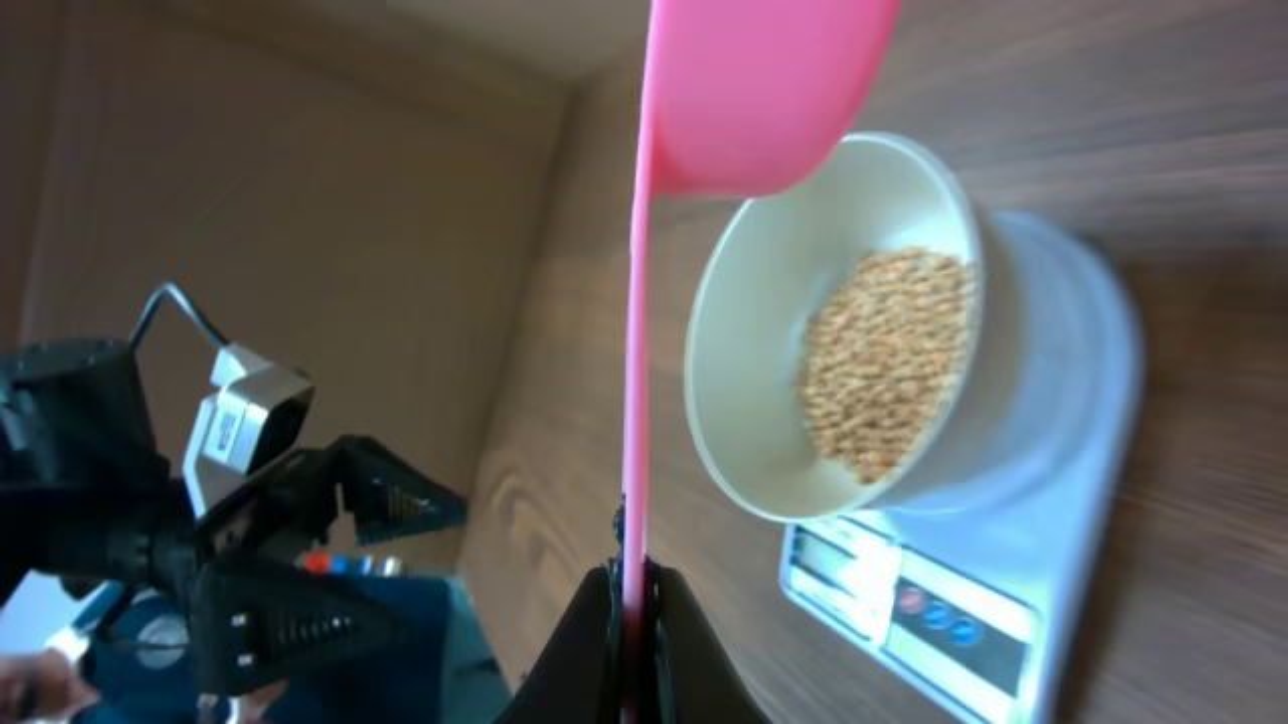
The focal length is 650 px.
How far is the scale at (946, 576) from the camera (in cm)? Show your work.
Actual span ≈ 18.9 cm
Edge pixels: (890, 667), (1129, 307)
Span in pixels = sqrt((1129 - 890)^2 + (667 - 307)^2) = 432 px
Distance = focal length * actual span / span in pixels = 650 * 18.9 / 432 = 28.4 cm
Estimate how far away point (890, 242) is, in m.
0.32
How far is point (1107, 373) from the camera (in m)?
0.24
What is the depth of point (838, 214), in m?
0.32
